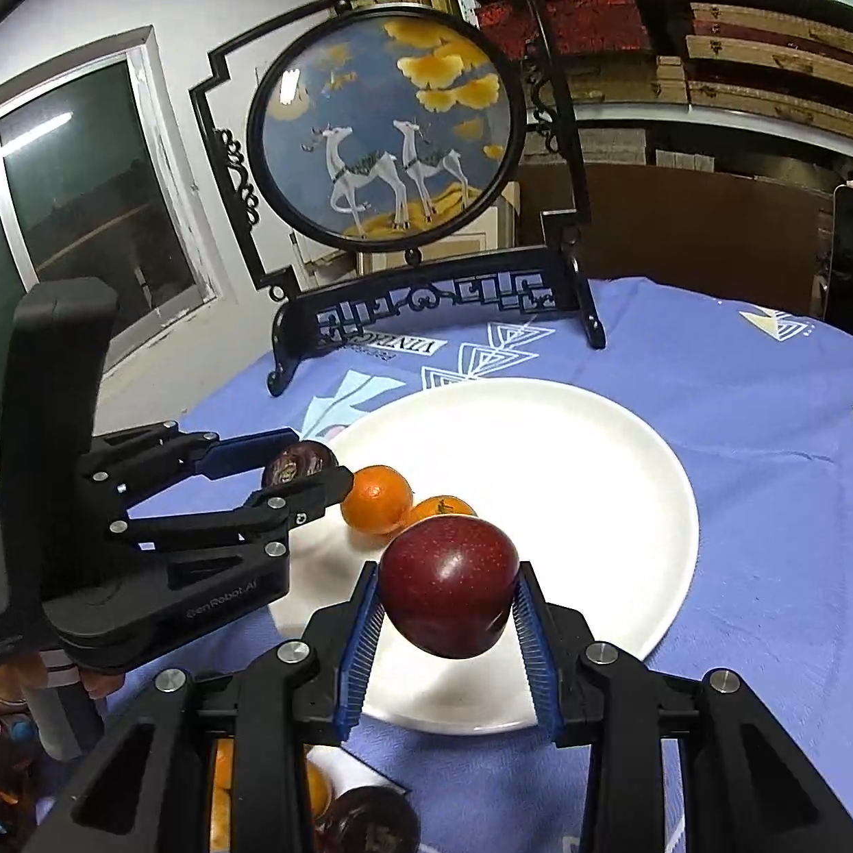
<question>Give me the width of the dark fruit at (448,573), please. Measure in metres.</question>
<answer>Best guess: 0.036m.</answer>
<question>So how far is the orange fruit at (376,505) from the white plate at (592,499), in metres?</question>
<answer>Close to 0.134m.</answer>
